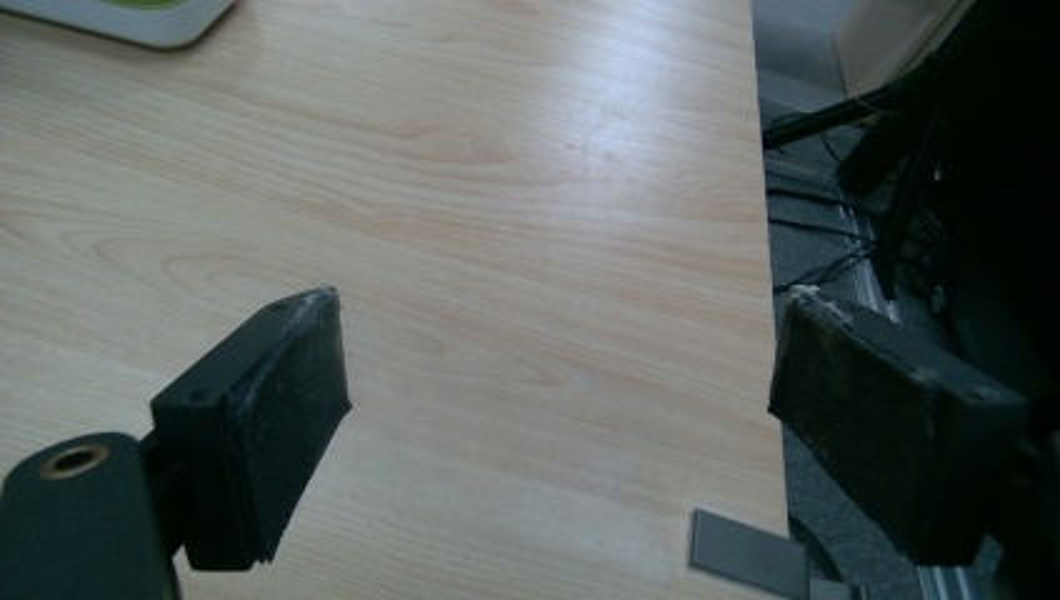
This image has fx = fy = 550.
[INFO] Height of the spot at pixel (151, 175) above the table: 0 mm
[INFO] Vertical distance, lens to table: 205 mm
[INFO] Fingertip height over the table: 111 mm
